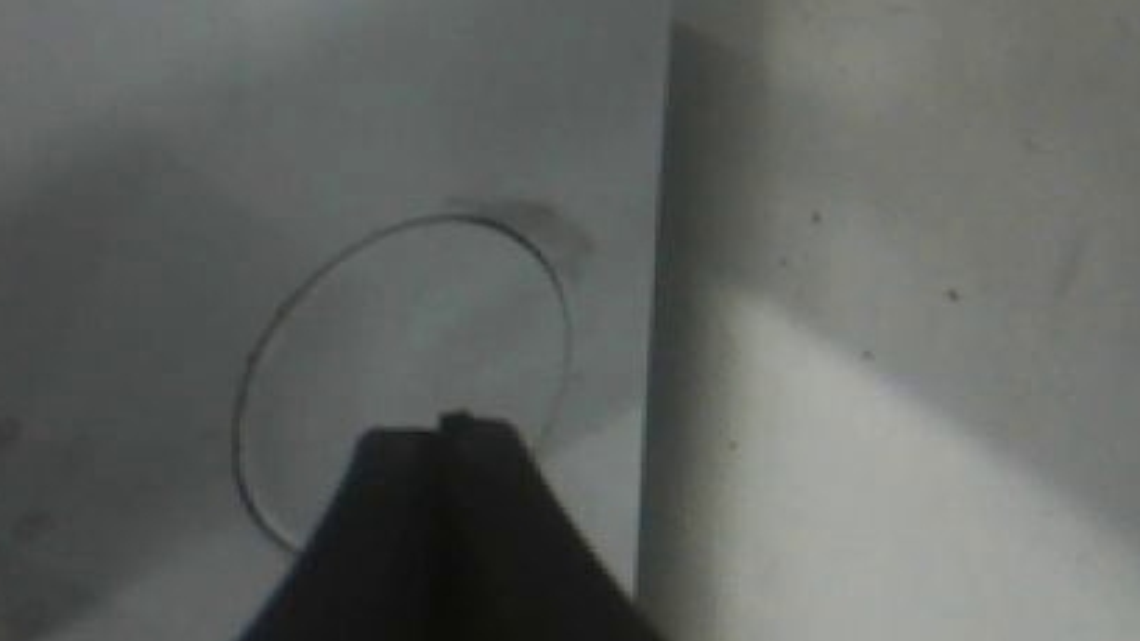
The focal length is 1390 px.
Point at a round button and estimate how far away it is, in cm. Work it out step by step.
Pixel: (425, 321)
Edges: (237, 435), (560, 289)
Span in the image = √((560 - 237)² + (435 - 289)²) = 354 px
True span ≈ 3.3 cm
Depth = focal length · true span / span in the image = 1390 · 3.3 / 354 = 13.0 cm
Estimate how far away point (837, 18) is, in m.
0.13
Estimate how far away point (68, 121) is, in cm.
10.3
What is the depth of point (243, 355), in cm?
11.6
